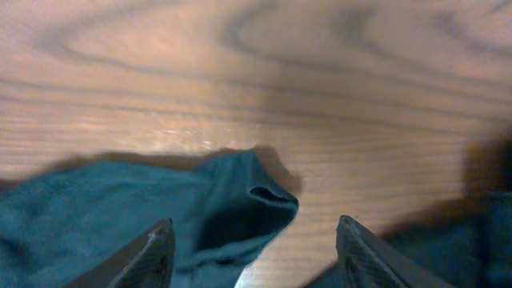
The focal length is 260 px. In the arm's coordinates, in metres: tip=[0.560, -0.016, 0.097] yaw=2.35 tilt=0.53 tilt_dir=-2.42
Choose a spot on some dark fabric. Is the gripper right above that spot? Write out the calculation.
Dark fabric: pixel (81, 210)
Going straight down, the gripper lands at: (249, 204)
Gap right in the image ≈ -0.125 m
Gap up in the image ≈ -0.006 m
Image right, in the arm's axes = (cos(yaw), sin(yaw)) = (cos(2.35), sin(2.35)) = (-0.703, 0.711)
Image up, in the arm's axes = (-sin(yaw), cos(yaw)) = (-0.711, -0.703)
Move = gap right × image right + gap up × image up = -0.125 × (-0.703, 0.711) + (-0.006) × (-0.711, -0.703) = (0.092, -0.085) m
Target = tip + move = (0.560, -0.016) + (0.092, -0.085) = (0.652, -0.101) m
Distance to move = √(0.092² + (-0.085)²) = 0.125 m
Lined up (within 0.02 m)? 0.125 ≥ 0.02, so no
